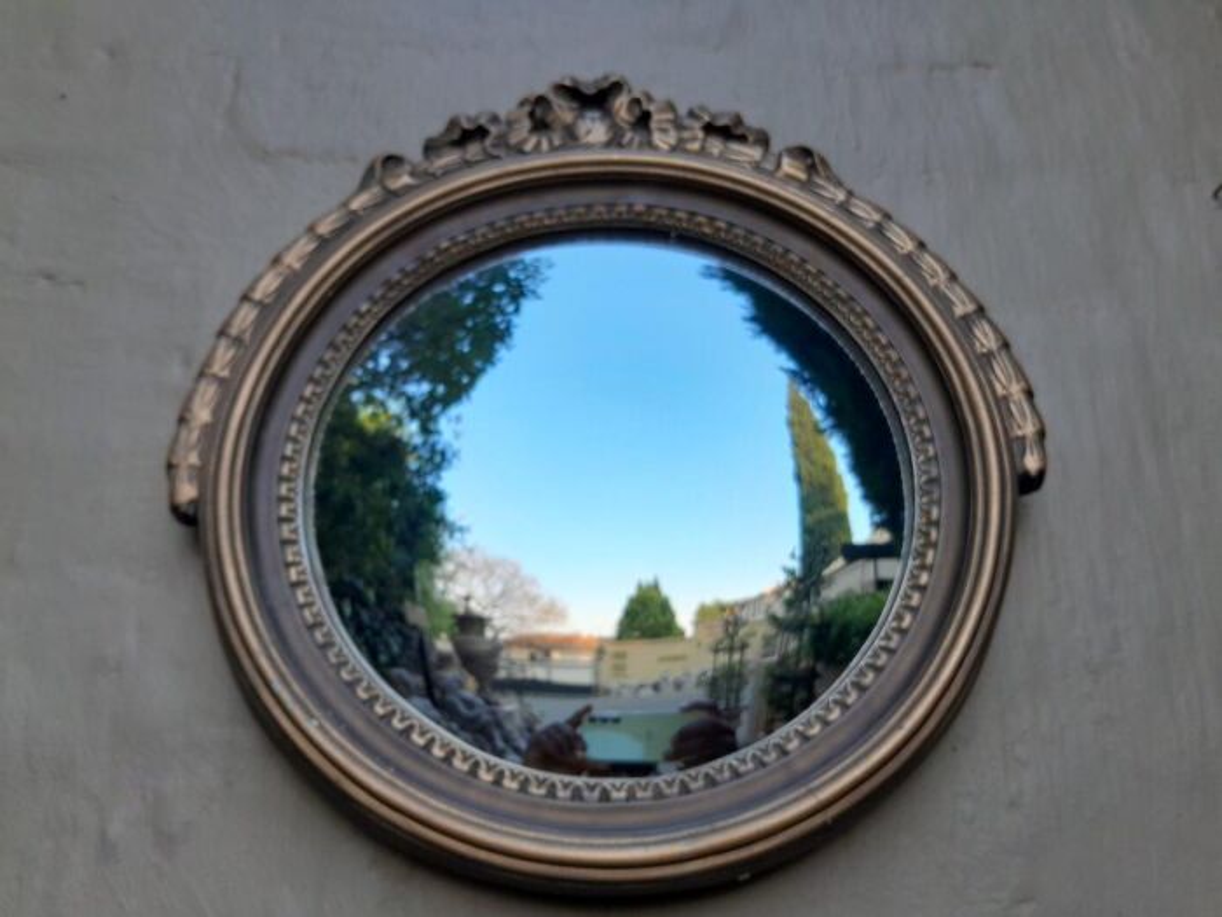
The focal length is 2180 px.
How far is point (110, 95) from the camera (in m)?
1.173
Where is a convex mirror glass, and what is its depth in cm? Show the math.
Position in the image: (606, 505)
Edges: (313, 495), (899, 516)
Apparent span = √((899 - 313)² + (516 - 495)²) = 586 px
Real span ≈ 28.5 cm
Distance from the camera = focal length · real span / apparent span = 2180 · 28.5 / 586 = 106.0 cm
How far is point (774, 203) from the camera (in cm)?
109.6
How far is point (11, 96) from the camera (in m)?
1.173
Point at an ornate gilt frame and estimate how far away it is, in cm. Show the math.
Position in the image: (554, 196)
Edges: (177, 510), (1043, 448)
Apparent span = √((1043 - 177)² + (510 - 448)²) = 868 px
Real span ≈ 41.9 cm
Distance from the camera = focal length · real span / apparent span = 2180 · 41.9 / 868 = 105.2 cm
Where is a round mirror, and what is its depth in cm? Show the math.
Position in the image: (608, 495)
Edges: (175, 502), (1034, 488)
Apparent span = √((1034 - 175)² + (502 - 488)²) = 859 px
Real span ≈ 41.6 cm
Distance from the camera = focal length · real span / apparent span = 2180 · 41.6 / 859 = 105.6 cm
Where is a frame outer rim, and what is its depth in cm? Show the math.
Position in the image: (639, 858)
Edges: (206, 530), (1009, 551)
Apparent span = √((1009 - 206)² + (551 - 530)²) = 803 px
Real span ≈ 37.8 cm
Distance from the camera = focal length · real span / apparent span = 2180 · 37.8 / 803 = 102.6 cm
